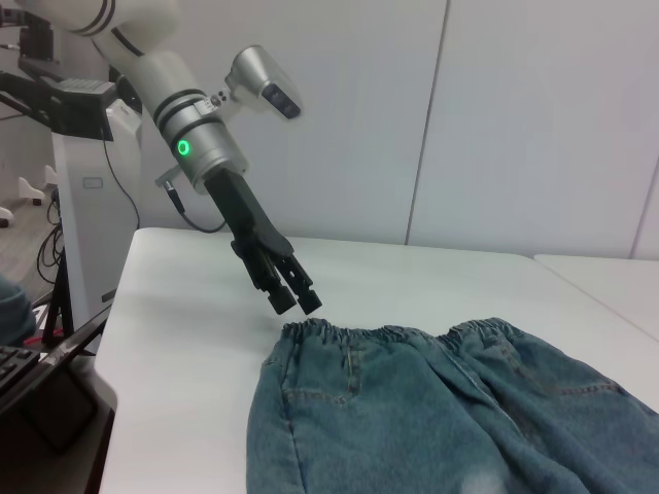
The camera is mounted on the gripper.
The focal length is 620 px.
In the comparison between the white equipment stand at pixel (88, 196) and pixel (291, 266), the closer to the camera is pixel (291, 266).
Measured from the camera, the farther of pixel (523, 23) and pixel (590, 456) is pixel (523, 23).
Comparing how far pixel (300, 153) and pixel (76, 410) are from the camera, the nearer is pixel (76, 410).
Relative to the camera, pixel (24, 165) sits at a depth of 311 centimeters.
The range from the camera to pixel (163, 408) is 46 centimeters.
